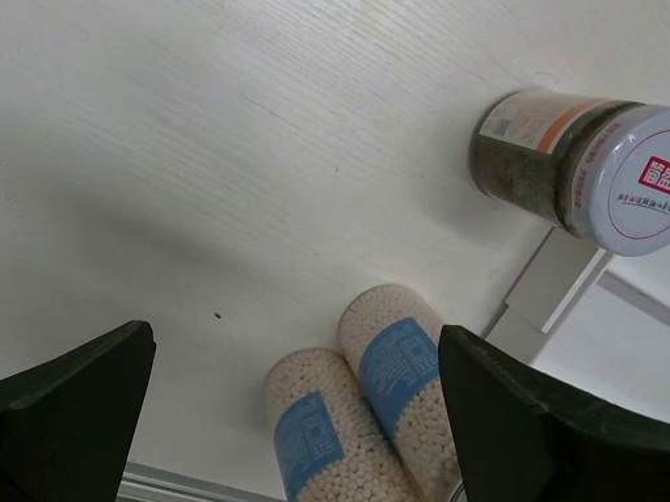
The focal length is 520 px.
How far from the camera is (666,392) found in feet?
1.309

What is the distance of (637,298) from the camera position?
0.353 metres

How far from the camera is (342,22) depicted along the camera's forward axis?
0.248 metres

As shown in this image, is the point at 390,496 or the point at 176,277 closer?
the point at 390,496

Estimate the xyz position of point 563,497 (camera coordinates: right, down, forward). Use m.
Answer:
(0.033, 0.036, 0.074)

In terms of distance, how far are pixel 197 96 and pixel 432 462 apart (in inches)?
7.45

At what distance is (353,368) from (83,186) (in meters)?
0.166

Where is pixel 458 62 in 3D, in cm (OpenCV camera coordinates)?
(6.3, -9.6, 27.0)

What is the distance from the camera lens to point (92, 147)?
235mm

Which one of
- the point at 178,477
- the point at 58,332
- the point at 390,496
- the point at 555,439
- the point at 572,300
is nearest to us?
the point at 555,439

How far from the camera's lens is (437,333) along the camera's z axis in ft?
0.829

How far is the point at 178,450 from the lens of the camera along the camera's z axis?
1.002 ft

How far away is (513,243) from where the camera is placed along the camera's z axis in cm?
31.8

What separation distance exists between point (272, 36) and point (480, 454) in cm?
20.3

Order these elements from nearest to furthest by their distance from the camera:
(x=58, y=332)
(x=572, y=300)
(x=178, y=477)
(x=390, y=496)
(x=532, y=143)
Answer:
1. (x=390, y=496)
2. (x=532, y=143)
3. (x=58, y=332)
4. (x=572, y=300)
5. (x=178, y=477)

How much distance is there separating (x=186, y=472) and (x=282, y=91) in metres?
0.236

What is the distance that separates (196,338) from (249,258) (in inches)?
2.19

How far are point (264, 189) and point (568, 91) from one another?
0.582 feet

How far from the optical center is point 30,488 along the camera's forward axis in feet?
0.274

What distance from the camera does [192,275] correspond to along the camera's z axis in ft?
0.885

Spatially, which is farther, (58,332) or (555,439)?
(58,332)

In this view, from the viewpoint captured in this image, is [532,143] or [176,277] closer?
[532,143]

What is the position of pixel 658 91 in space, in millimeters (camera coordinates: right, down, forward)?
(187, -92, 309)
